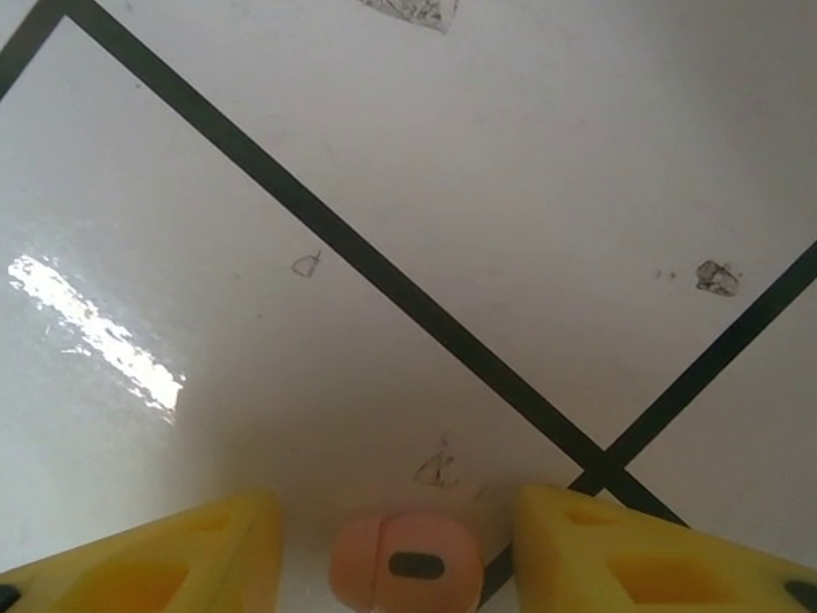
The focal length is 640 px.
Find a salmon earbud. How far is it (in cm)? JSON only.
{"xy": [409, 568], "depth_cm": 8.4}
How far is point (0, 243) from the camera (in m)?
0.089
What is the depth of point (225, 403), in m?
0.092
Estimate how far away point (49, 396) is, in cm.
9.2
